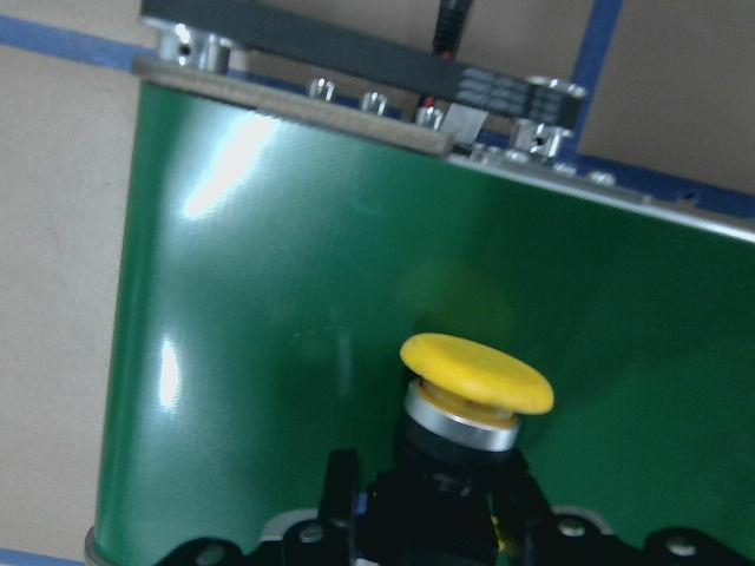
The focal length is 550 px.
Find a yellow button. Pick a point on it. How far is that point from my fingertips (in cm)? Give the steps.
Where the fingertips would meet: pixel (423, 481), depth ≈ 16.0 cm
Yellow button: pixel (476, 372), depth ≈ 13.6 cm
Ahead = object depth − fingertip depth = 13.6 − 16.0 = -2.4 cm
Right of the fingertips ≈ 1.1 cm
Down from the fingertips ≈ -3.6 cm
Distance = √(ahead² + right² + down²) = √((-2.4)² + 1.1² + (-3.6)²) = 4.5 cm
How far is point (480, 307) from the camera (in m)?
0.150
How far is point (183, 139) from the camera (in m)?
0.135
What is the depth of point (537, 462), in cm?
16.5
